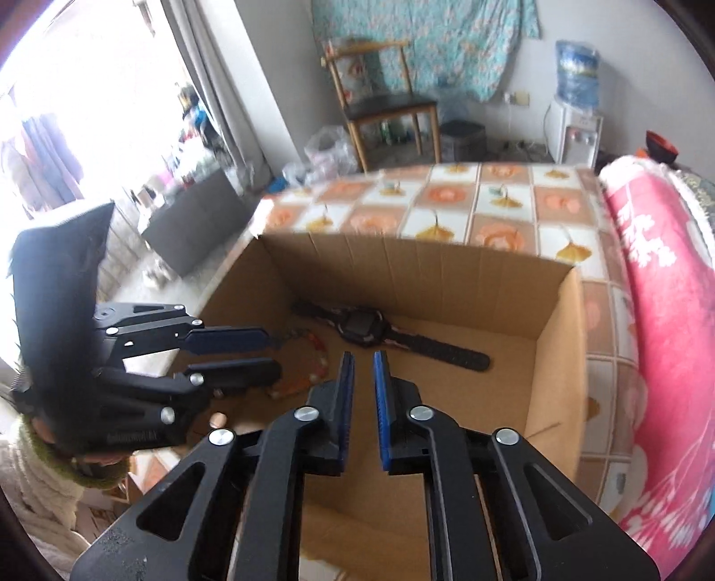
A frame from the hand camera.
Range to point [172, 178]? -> around 1.173 m
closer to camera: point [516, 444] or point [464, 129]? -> point [516, 444]
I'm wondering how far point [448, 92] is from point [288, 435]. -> around 1.737 m
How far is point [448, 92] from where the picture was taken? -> around 1.216 m
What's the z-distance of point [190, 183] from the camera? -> around 1.111 m
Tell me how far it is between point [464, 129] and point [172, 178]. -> around 1.611 m
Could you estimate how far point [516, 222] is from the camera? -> around 0.362 m
